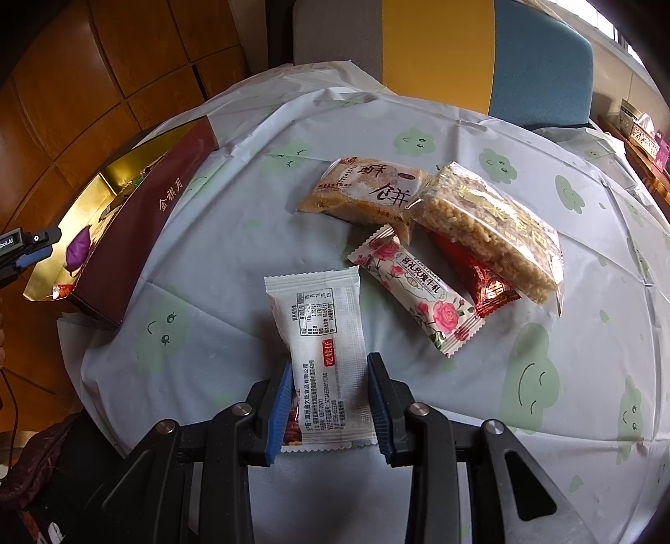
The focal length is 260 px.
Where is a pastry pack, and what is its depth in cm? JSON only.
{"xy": [364, 193], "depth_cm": 15.8}
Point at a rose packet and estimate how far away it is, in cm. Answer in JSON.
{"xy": [419, 289], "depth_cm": 12.7}
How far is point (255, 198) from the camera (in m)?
0.201
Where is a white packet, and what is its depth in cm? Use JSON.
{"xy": [323, 360], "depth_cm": 11.4}
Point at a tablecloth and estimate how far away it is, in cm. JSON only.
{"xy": [235, 251], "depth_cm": 17.2}
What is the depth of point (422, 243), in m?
0.159
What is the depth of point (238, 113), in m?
0.356
